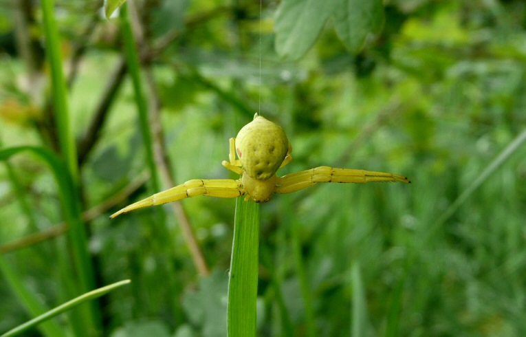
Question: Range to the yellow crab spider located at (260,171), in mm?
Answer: 75mm from the camera.

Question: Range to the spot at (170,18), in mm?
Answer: 108mm from the camera.

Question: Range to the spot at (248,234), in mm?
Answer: 68mm from the camera.

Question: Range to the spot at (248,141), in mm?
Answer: 73mm from the camera.

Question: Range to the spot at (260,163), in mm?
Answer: 74mm from the camera.

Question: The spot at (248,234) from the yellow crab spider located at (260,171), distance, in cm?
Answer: Approximately 0.9cm.

